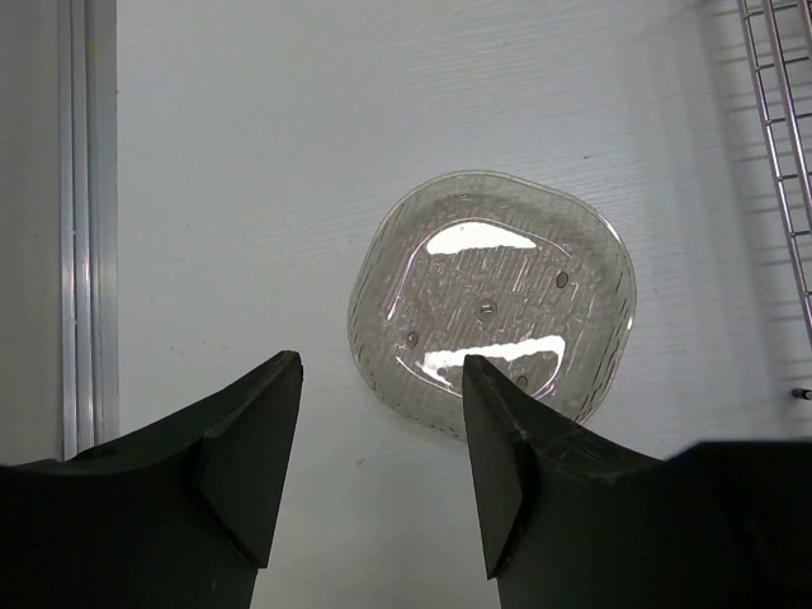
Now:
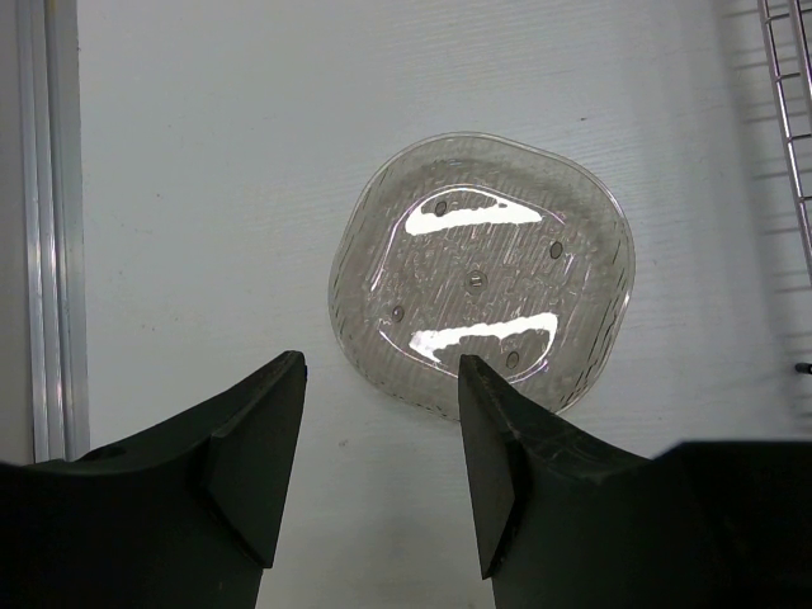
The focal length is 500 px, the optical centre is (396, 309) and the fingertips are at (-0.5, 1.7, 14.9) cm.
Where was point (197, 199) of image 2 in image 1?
[224, 230]
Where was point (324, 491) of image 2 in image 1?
[340, 508]
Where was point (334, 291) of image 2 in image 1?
[353, 317]
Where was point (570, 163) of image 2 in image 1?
[574, 199]
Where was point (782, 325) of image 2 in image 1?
[778, 352]
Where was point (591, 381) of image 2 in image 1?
[596, 404]
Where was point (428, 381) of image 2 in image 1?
[441, 403]
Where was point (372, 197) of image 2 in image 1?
[389, 229]
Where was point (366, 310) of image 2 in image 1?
[383, 336]
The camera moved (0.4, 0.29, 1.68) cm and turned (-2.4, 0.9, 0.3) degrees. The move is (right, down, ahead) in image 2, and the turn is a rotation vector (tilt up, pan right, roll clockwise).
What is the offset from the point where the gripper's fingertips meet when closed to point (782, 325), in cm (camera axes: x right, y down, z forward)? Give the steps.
In image 1: (778, 352)
Lens distortion: small
Without the rotation = (778, 352) rotated by (2.4, -0.9, -0.3) degrees = (765, 329)
Parallax in x = 765 - 782 = -17 px
Pixels from centre = 765 - 396 = 369 px
Depth = (focal length · move right - pixels from centre · move ahead) / parallax = (500 · 0.4 - 369 · 1.68) / (-17) = (200 - 619.92) / (-17) = -419.92 / (-17) = 24.7 cm
Right of the camera ≈ 19.4 cm
Down from the camera ≈ 0.8 cm
From the fingertips = (right, down, depth) - fingertips = (19.4, 0.8, 24.7) - (-0.5, 1.7, 14.9) = (19.9, -0.9, 9.8) cm
Is that point where the fingertips would close? no
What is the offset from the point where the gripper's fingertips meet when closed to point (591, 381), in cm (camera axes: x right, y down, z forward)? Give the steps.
In image 1: (596, 404)
Lens distortion: small
Without the rotation = (596, 404) rotated by (2.4, -0.9, -0.3) degrees = (586, 381)
Parallax in x = 586 - 591 = -5 px, too small to triangulate
Depth ≈ 24.5 cm
Right of the camera = (x - centre x) · depth / focal length = (591 - 396) · 24.5 / 500 = 9.6 cm
Down from the camera = (y - centre y) · depth / focal length = (381 - 309) · 24.5 / 500 = 3.5 cm
From the fingertips = (right, down, depth) - fingertips = (9.6, 3.5, 24.5) - (-0.5, 1.7, 14.9) = (10.1, 1.8, 9.6) cm
Is that point where the fingertips would close? no
